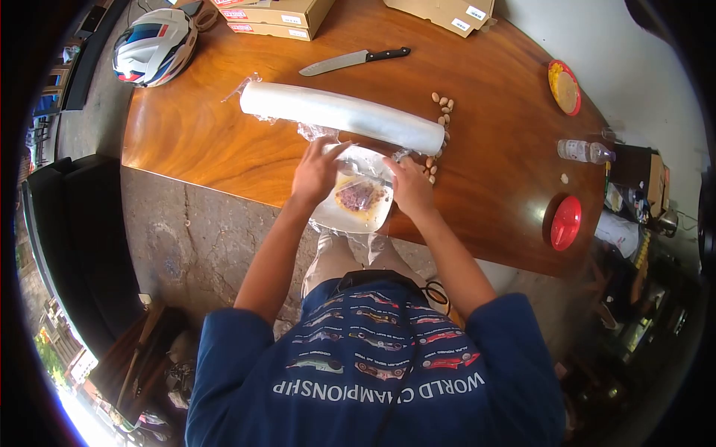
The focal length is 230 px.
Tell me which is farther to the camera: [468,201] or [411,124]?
[468,201]

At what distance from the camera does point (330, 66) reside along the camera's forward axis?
1.681ft

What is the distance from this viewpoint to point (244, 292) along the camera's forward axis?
1.154 ft

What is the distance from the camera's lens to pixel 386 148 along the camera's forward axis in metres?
0.58

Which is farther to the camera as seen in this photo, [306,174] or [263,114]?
[263,114]

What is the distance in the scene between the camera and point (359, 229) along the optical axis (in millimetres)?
645

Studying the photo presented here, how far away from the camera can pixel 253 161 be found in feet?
1.86

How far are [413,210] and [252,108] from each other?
0.46 meters

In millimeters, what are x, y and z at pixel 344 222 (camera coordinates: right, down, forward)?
(-64, -6, 630)

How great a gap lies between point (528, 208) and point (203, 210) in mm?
1960

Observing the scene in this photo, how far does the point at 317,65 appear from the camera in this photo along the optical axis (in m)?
0.51

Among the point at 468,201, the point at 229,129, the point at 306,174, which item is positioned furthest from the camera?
the point at 468,201

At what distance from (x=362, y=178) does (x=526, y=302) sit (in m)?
0.49

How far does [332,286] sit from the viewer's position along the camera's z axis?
559 mm

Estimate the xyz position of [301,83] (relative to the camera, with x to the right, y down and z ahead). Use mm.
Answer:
(-181, -384, 519)

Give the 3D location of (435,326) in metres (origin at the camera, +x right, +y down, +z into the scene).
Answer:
(0.104, 0.157, 0.318)

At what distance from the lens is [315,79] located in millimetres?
524

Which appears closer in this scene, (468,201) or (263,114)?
(263,114)

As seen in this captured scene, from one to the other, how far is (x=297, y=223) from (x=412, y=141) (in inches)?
12.77

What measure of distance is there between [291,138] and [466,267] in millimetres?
527

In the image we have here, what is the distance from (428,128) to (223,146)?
569 millimetres

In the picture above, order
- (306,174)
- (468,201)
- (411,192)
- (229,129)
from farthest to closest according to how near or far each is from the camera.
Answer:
(468,201), (229,129), (411,192), (306,174)

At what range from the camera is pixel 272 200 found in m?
0.60
